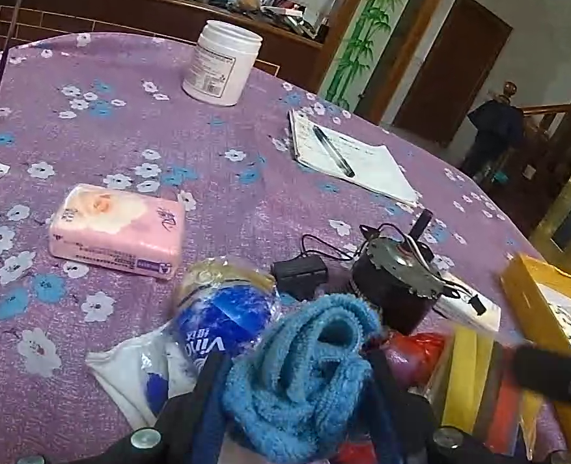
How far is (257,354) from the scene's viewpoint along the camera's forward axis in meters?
0.112

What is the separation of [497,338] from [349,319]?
26.9 centimetres

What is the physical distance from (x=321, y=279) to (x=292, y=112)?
1.317 feet

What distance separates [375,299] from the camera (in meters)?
0.229

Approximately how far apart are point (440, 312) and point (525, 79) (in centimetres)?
558.3

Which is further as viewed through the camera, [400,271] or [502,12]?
[502,12]

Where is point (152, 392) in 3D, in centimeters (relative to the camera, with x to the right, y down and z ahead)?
(-5.6, 6.5, 15.0)

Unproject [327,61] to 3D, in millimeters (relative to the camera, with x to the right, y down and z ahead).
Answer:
(130, -548, 1197)

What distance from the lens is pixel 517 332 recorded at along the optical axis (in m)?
0.337

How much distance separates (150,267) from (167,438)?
5.82 inches

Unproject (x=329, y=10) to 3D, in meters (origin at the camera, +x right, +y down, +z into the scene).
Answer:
(0.137, -0.730, 1.164)

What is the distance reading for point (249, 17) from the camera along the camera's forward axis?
110.4 cm

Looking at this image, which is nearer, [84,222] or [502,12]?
[84,222]

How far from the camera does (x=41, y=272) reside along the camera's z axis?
189mm

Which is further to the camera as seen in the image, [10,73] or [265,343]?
[10,73]

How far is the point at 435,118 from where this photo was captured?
4.912 meters

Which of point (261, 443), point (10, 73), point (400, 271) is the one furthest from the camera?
point (10, 73)

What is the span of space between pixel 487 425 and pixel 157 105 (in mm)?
456

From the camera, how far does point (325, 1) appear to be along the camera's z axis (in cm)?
117.2

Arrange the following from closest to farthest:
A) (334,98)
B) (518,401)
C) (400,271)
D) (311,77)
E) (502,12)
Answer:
1. (518,401)
2. (400,271)
3. (311,77)
4. (334,98)
5. (502,12)

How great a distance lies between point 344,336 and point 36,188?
0.791ft

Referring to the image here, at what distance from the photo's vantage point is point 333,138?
1.931 feet

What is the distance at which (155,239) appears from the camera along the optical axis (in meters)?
0.211
